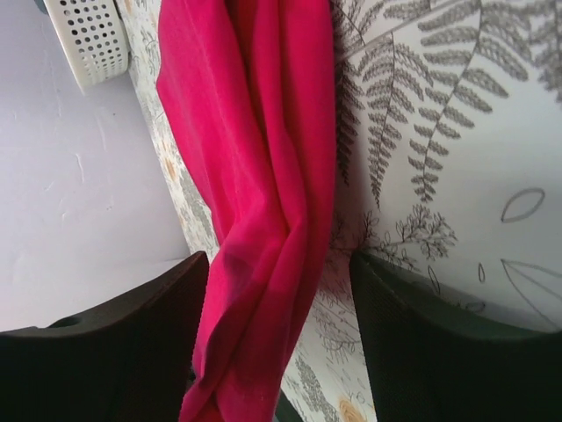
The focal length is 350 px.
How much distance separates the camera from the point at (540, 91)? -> 67mm
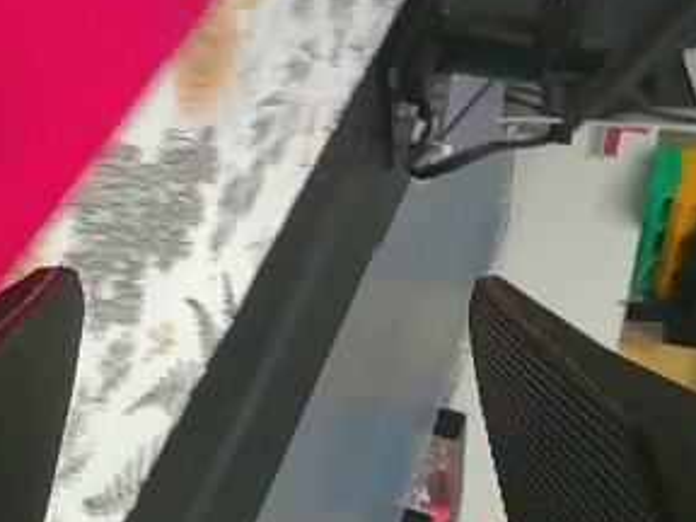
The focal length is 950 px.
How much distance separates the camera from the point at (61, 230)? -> 233mm
